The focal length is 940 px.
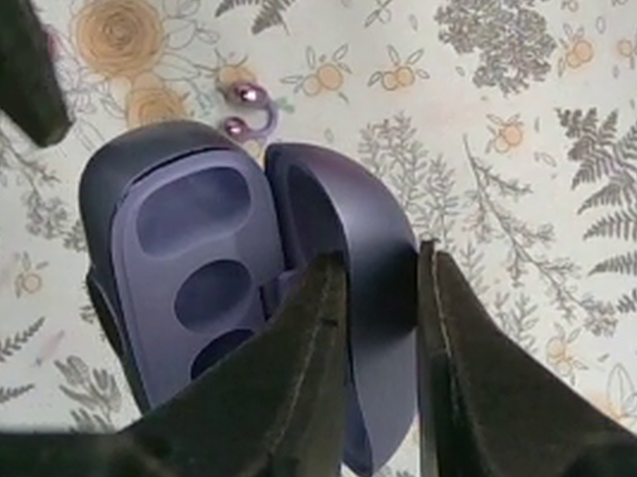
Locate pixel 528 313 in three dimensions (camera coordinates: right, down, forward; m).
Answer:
(0.102, 0.036, 0.452)

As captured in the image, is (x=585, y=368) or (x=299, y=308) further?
(x=585, y=368)

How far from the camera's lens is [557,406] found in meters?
0.085

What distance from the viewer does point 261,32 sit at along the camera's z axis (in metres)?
0.439

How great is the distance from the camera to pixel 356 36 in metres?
0.446

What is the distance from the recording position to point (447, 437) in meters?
0.086

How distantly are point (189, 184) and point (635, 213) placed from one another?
14.42 inches

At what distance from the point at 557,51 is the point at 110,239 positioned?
367 mm

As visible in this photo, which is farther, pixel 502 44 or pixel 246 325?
pixel 502 44

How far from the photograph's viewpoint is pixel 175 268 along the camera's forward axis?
147mm

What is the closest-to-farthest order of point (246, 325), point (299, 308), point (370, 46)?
1. point (299, 308)
2. point (246, 325)
3. point (370, 46)

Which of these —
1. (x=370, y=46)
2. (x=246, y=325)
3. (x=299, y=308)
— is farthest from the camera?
(x=370, y=46)

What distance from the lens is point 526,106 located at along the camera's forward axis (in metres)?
0.458

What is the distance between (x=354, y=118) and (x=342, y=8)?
0.054 meters

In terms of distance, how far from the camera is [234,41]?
1.433 feet

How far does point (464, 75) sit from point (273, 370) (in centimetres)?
37.7

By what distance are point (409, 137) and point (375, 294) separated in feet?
1.031

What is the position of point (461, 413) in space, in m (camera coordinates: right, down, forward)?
(0.013, 0.015, 0.084)

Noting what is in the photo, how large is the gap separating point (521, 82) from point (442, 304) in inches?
14.30

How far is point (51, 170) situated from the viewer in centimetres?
42.1

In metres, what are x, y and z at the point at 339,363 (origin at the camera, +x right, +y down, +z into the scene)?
(0.003, 0.015, 0.114)

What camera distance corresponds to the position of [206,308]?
6.10 inches
